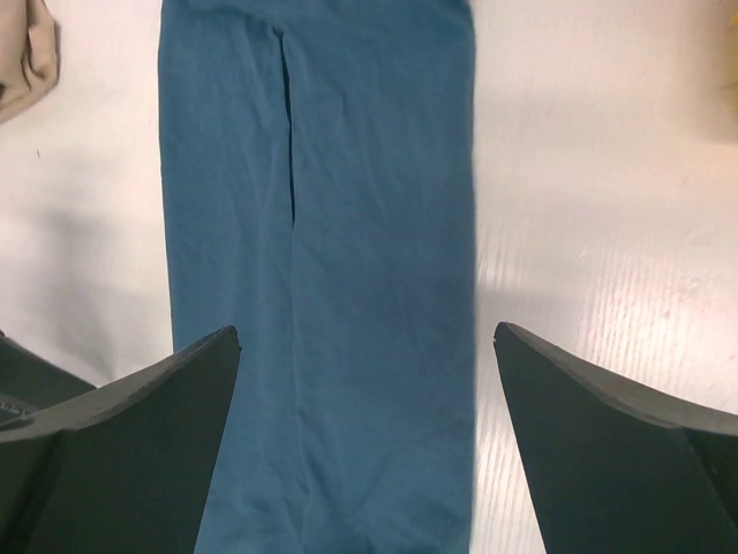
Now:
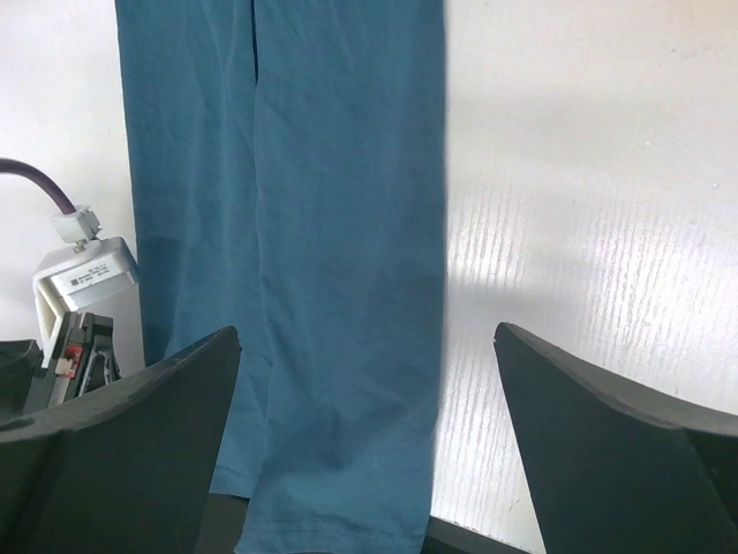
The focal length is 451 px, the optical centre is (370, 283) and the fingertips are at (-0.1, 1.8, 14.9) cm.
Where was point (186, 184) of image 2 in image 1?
[223, 312]
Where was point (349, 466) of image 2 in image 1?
out of view
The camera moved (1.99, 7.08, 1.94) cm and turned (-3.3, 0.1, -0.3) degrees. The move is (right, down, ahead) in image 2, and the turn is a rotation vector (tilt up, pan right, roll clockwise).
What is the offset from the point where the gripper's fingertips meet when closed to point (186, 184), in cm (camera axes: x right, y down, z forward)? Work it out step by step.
Same point in image 1: (223, 312)
Lens distortion: small
Corrected for the turn = (223, 312) rotated by (3.3, -0.1, 0.3) degrees = (222, 285)
Disparity in y = 285 - 184 = 101 px
Pixels from centre = 285 - 283 = 2 px
Depth = (focal length * move down - pixels from centre * move ahead) / disparity = (451 * 7.08 - 2 * 1.94) / 101 = (3193.08 - 3.88) / 101 = 3189.2 / 101 = 31.6 cm
Right of the camera = (x - centre x) * depth / focal length = (186 - 370) * 31.6 / 451 = -12.9 cm
Down from the camera = (y - centre y) * depth / focal length = (184 - 283) * 31.6 / 451 = -6.9 cm
From the fingertips = (right, down, depth) - fingertips = (-12.9, -6.9, 31.6) - (-0.1, 1.8, 14.9) = (-12.8, -8.7, 16.7) cm
Between the fingers? no
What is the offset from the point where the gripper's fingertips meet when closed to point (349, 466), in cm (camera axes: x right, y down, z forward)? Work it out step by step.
Same point in image 1: out of view, so can't triangulate
Depth: about 26.6 cm
Right of the camera = (x - centre x) * depth / focal length = (349 - 370) * 26.6 / 451 = -1.2 cm
Down from the camera = (y - centre y) * depth / focal length = (466 - 283) * 26.6 / 451 = 10.8 cm
From the fingertips = (right, down, depth) - fingertips = (-1.2, 10.8, 26.6) - (-0.1, 1.8, 14.9) = (-1.1, 9.0, 11.7) cm
Between the fingers? no
